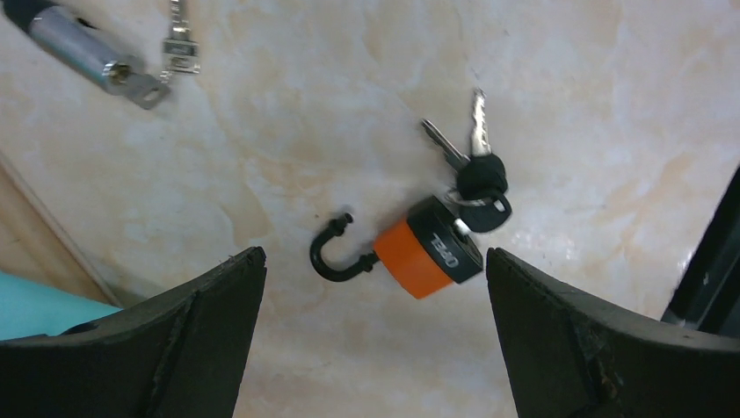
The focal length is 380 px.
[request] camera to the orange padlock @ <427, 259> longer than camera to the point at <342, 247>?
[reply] No.
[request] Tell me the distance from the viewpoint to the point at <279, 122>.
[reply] Approximately 0.203 meters.
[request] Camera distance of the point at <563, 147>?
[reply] Approximately 0.184 meters.
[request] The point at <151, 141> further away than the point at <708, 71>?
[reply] Yes.
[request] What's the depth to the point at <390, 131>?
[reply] Approximately 0.195 meters.
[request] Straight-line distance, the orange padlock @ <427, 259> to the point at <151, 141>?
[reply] Approximately 0.170 meters.
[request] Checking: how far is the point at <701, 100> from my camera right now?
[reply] Approximately 0.167 meters.
